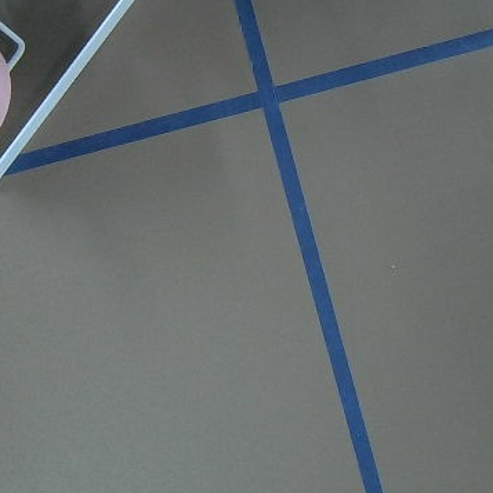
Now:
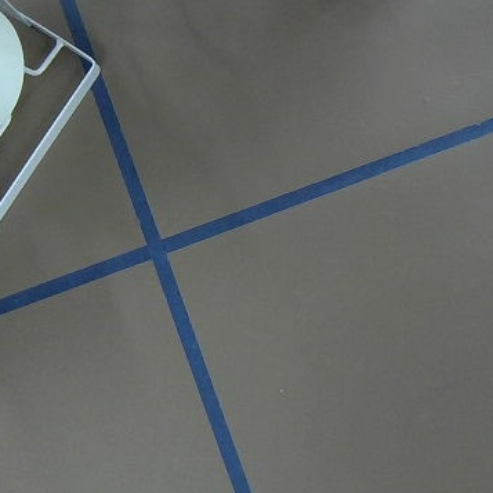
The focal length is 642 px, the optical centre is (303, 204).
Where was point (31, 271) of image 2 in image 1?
[129, 107]
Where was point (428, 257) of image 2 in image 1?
out of view
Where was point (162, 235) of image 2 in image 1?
[275, 81]
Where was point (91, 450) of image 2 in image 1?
[182, 307]
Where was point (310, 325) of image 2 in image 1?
[431, 198]
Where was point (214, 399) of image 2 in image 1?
[318, 268]
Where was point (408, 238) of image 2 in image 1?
out of view
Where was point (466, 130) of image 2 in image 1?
out of view
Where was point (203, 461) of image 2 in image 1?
[301, 332]
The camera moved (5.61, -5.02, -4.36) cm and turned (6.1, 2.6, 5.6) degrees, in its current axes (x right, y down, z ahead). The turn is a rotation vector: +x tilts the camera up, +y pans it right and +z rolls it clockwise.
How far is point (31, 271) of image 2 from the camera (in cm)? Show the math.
Same point in image 1: (129, 107)
Lens distortion: small
Without the rotation = (129, 107) rotated by (-6.1, -2.6, -5.6) degrees = (94, 194)
Shift in y = 194 - 271 = -77 px
Pixels from centre = 194 - 204 = -10 px
Depth = (focal length * move down - pixels from centre * move ahead) / shift = (642 * (-5.02) - (-10) * (-4.36)) / (-77) = (-3222.84 - 43.6) / (-77) = -3266.44 / (-77) = 42.4 cm
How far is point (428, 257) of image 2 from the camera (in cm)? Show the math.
Same point in image 1: out of view, so can't triangulate
Depth ≈ 43.7 cm
